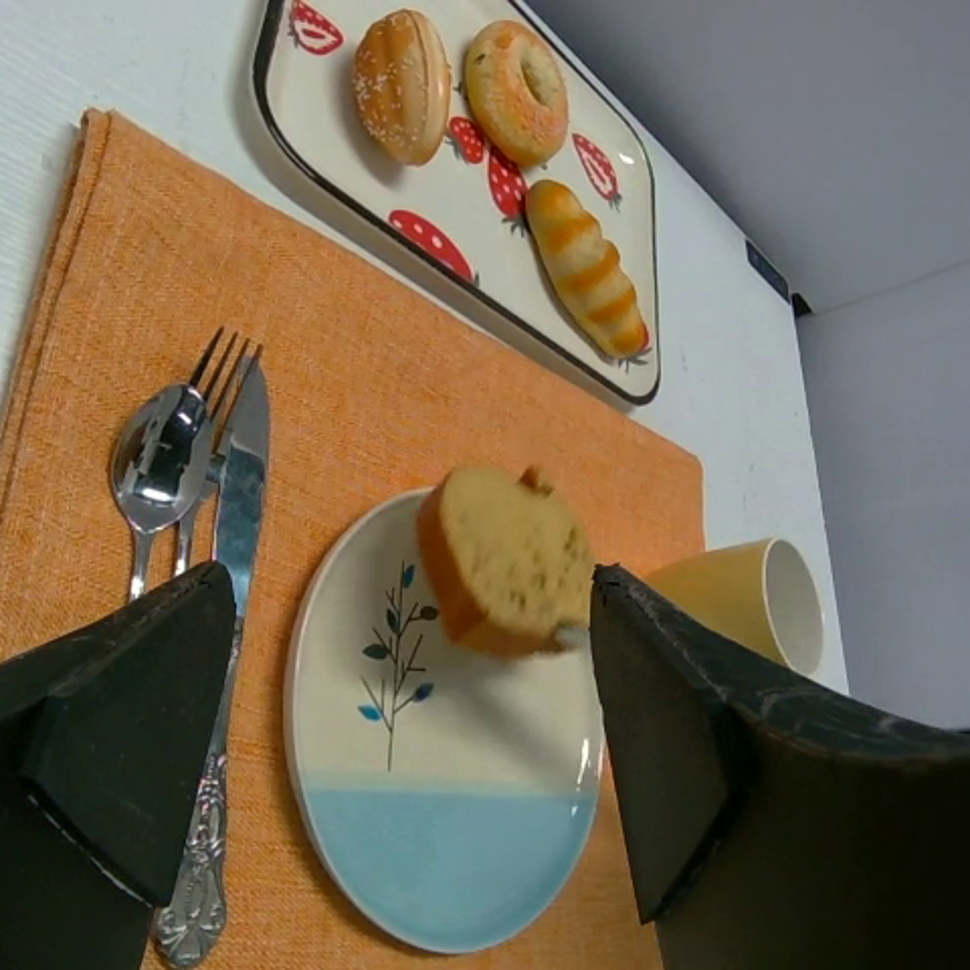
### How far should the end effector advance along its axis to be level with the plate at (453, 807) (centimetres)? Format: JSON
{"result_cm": 3}

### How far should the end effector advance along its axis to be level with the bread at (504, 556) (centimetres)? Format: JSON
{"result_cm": 11}

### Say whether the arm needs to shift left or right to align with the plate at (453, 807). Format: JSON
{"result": "right"}

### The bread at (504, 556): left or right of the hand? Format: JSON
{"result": "right"}

